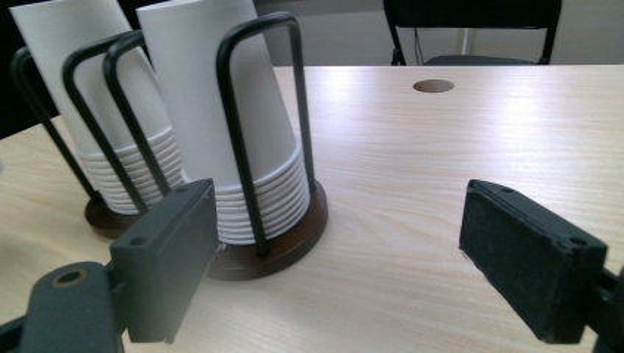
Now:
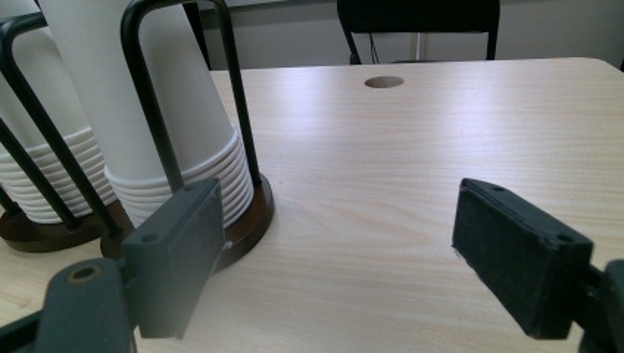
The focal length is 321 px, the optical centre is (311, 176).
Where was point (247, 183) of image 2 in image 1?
[306, 190]
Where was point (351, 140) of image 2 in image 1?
[400, 148]
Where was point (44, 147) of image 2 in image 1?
[130, 149]
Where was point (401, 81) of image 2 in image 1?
[451, 86]
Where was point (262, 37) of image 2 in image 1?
[304, 28]
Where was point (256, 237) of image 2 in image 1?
[313, 242]
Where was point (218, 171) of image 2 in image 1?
[284, 180]
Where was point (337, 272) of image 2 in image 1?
[390, 282]
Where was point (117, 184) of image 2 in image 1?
hidden
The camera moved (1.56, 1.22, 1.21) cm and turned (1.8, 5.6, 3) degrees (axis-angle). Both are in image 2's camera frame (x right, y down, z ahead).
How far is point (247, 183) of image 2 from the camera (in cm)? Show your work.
In image 1: (306, 190)
Lens distortion: small
Without the rotation = (306, 190) rotated by (-1.8, -5.6, -3) degrees = (275, 201)
Parallax in x = 275 - 247 = 28 px
Pixels from centre = 275 - 311 = -36 px
Depth = (focal length * move right - pixels from centre * move ahead) / parallax = (321 * 1.56 - (-36) * 1.21) / 28 = (500.76 - (-43.56)) / 28 = 544.32 / 28 = 19.4 cm
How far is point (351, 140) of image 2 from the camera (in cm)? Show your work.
In image 1: (400, 148)
Lens distortion: small
Without the rotation = (400, 148) rotated by (-1.8, -5.6, -3) degrees = (366, 155)
Parallax in x = 366 - 351 = 15 px
Pixels from centre = 366 - 311 = 55 px
Depth = (focal length * move right - pixels from centre * move ahead) / parallax = (321 * 1.56 - 55 * 1.21) / 15 = (500.76 - 66.55) / 15 = 434.21 / 15 = 28.9 cm
